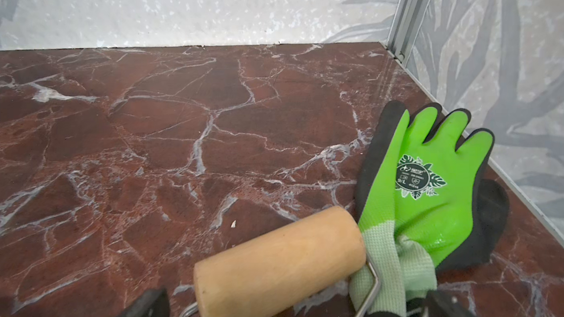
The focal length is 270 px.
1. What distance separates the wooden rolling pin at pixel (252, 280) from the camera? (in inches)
5.5
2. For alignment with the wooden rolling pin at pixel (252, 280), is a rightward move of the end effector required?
No.
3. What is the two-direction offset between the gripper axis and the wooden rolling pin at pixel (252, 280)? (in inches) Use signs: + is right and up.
[-0.9, -1.3]
